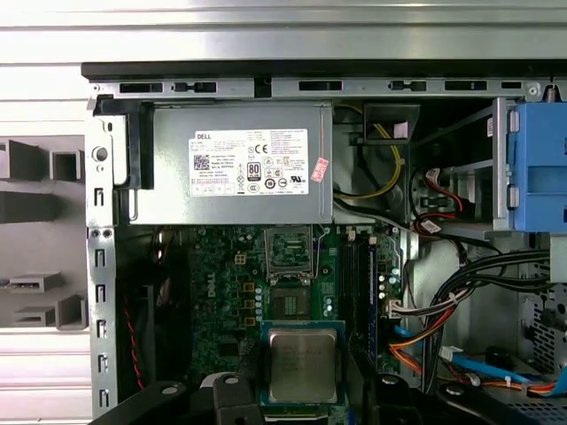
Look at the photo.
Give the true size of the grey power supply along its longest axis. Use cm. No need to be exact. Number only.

12

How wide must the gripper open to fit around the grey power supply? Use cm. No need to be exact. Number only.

8

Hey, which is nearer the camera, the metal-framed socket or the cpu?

cpu

